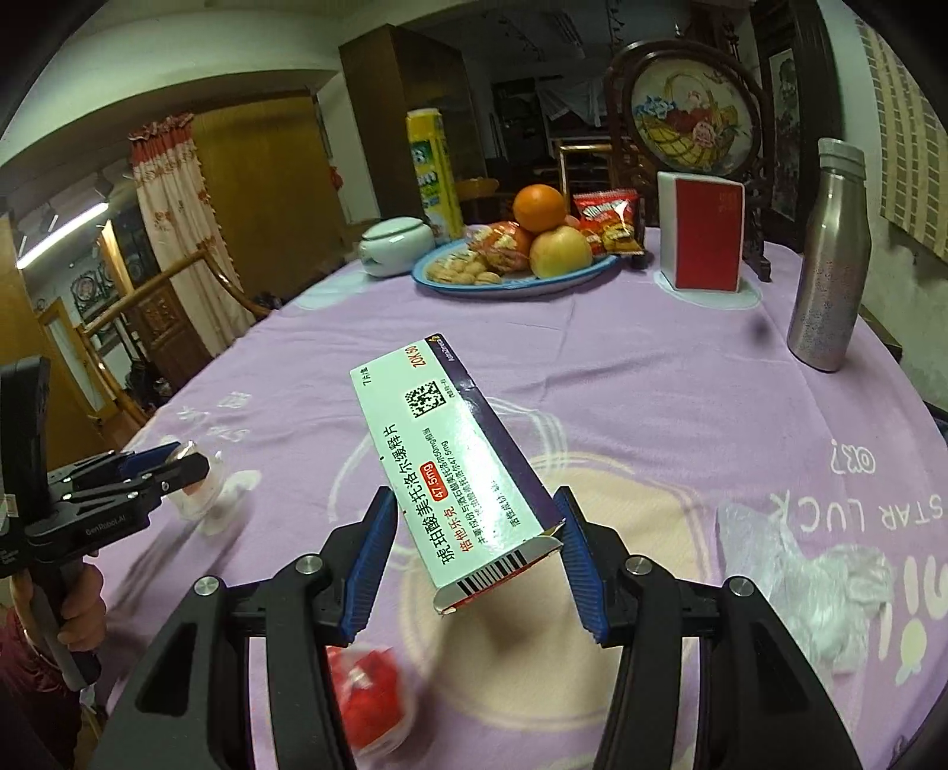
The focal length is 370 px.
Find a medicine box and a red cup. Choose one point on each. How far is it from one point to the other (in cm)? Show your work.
Medicine box: at (451, 474), depth ≈ 11.3 cm
Red cup: at (368, 699), depth ≈ 10.3 cm
Difference in the image plane ≈ 9.9 cm
Depth difference = 11.3 - 10.3 = 1.0 cm
Total distance = √(difference in the image plane² + depth difference²) = √(9.9² + 1.0²) = 10.0 cm
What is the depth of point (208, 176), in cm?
124.7
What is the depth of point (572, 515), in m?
0.099
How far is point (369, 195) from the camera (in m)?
2.182
